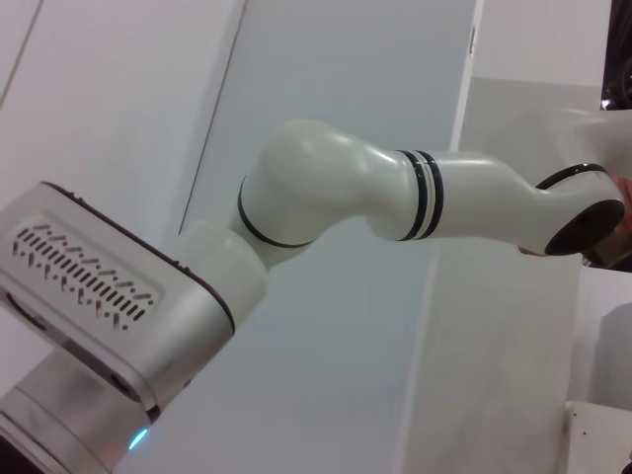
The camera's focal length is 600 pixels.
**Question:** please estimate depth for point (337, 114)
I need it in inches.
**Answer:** Depth: 35.9 inches.

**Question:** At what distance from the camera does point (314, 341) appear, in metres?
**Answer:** It's 0.831 metres away.

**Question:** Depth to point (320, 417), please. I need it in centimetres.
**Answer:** Looks like 80.2 centimetres.

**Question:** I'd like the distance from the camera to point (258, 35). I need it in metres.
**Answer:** I'd say 0.978 metres.

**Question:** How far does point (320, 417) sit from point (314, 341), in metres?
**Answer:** It's about 0.100 metres.

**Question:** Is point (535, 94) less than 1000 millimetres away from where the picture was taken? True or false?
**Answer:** False.

